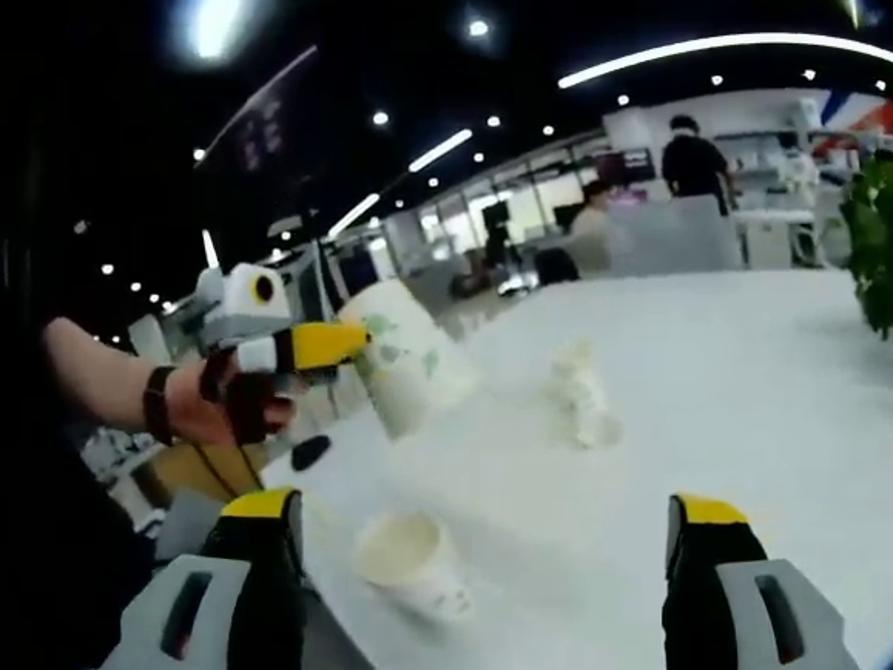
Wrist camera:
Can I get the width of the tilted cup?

58 mm

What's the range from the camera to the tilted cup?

183 mm

